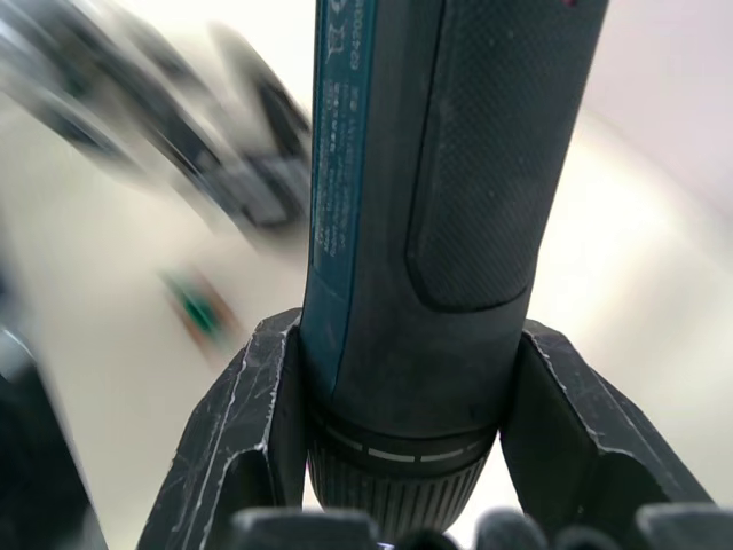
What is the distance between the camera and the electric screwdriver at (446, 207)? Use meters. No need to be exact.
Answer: 0.06 m
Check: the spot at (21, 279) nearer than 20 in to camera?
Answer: yes
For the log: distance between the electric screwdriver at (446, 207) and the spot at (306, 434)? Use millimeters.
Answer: 49 mm
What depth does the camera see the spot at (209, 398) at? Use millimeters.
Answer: 65 mm
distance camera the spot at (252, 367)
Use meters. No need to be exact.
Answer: 0.07 m
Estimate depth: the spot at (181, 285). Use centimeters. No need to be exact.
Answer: 30 cm
